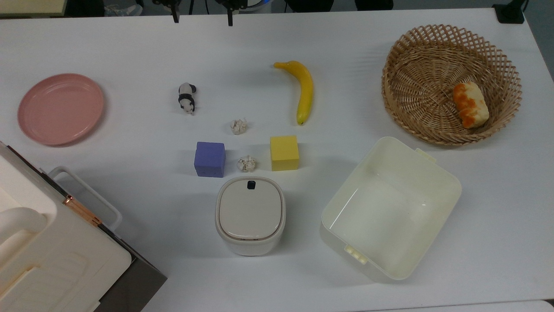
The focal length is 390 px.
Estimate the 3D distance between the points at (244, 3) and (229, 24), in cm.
5.9
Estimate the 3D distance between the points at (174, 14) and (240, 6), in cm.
11.6
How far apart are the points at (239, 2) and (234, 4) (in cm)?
1.5
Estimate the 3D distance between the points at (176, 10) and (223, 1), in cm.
9.4
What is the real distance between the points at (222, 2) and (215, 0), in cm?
1.1
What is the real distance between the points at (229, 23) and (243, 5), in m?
0.051
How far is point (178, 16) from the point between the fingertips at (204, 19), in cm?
4.4
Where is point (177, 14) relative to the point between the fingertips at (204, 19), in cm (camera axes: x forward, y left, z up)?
-1.0, 4.4, 0.5
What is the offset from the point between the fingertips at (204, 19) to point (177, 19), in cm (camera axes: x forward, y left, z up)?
-1.4, 4.3, -0.4
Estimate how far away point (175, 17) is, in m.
0.657
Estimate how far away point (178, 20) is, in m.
0.667
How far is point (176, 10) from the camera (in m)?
0.654
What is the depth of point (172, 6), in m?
0.630
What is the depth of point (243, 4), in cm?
62.5
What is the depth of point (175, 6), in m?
0.643
